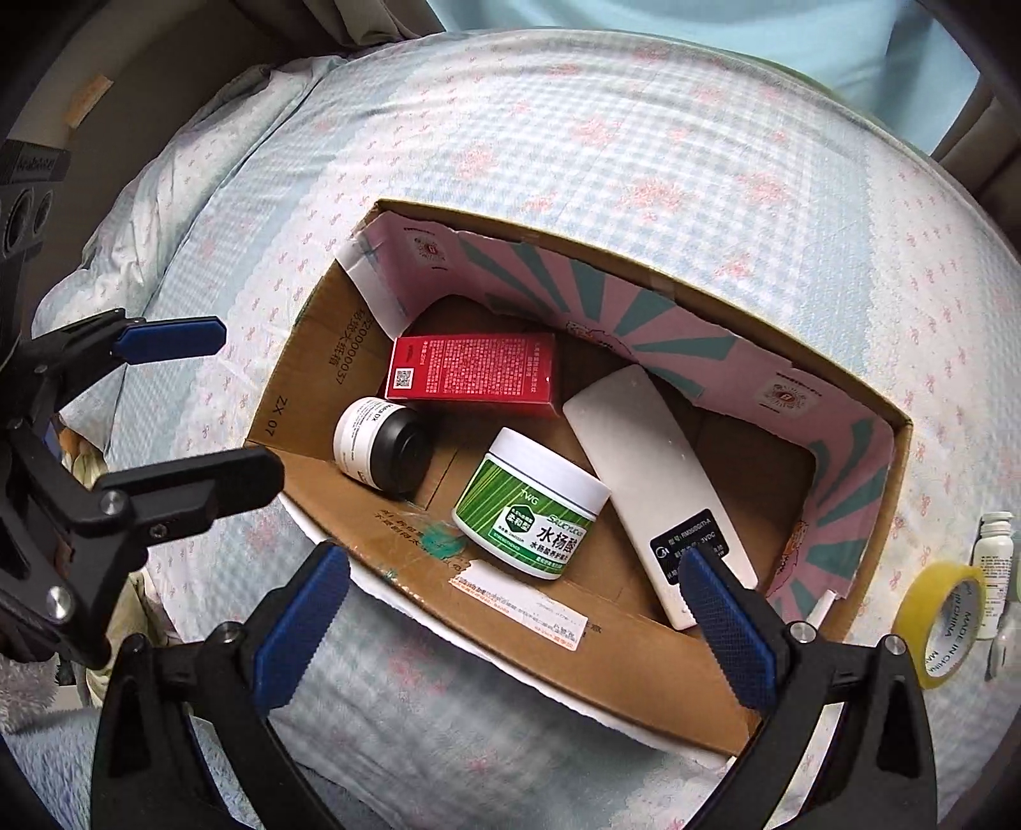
Query: If a robot that mixes up left and right were told to grab the one on the left in this view, which of the pill bottle @ 381,439 or the white remote would it grab?
Result: the white remote
Query: If the image were rotated 180 degrees, which side of the pill bottle @ 381,439 would the white remote be on, left or right?
Result: left
